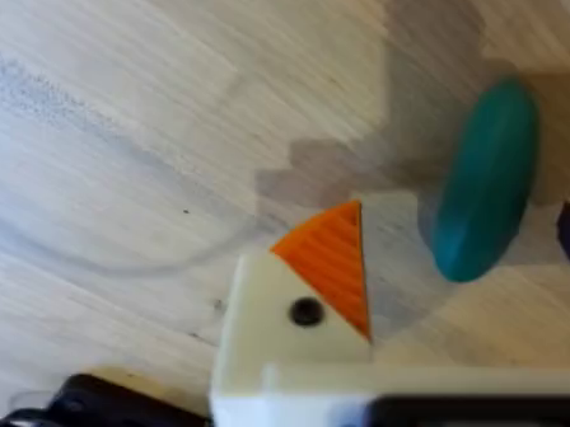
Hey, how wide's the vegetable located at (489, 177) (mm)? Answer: 31 mm
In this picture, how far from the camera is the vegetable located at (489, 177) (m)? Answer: 0.169 m
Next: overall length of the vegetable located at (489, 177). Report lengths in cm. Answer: 8.5 cm
